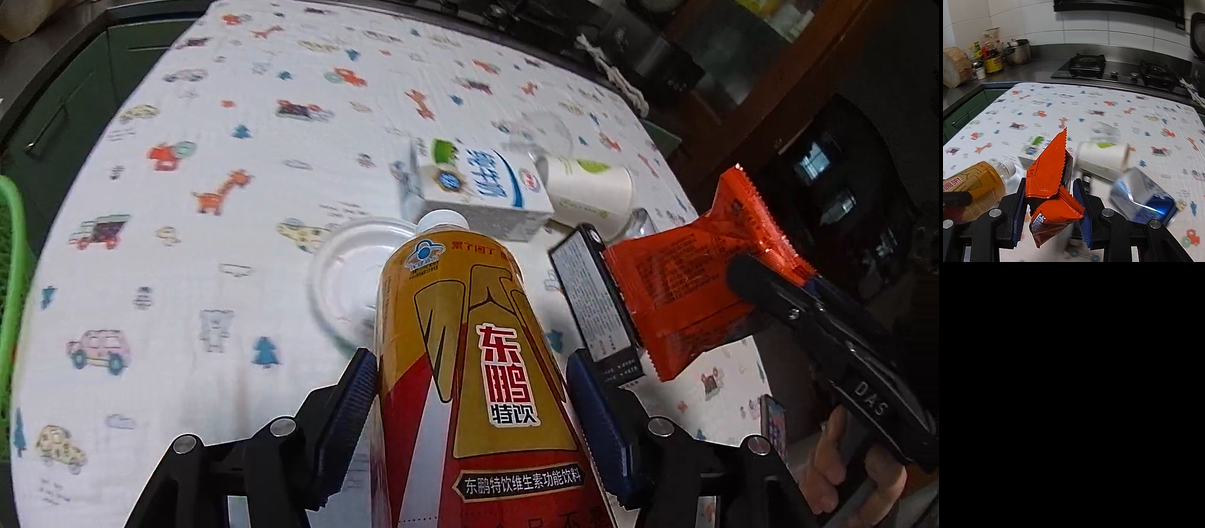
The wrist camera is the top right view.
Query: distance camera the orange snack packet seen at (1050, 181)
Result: 94mm
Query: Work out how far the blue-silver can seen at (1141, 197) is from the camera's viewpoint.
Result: 205mm
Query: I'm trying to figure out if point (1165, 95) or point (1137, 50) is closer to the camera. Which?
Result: point (1165, 95)
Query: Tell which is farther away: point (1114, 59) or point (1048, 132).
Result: point (1114, 59)
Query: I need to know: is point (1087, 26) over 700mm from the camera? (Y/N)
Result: Y
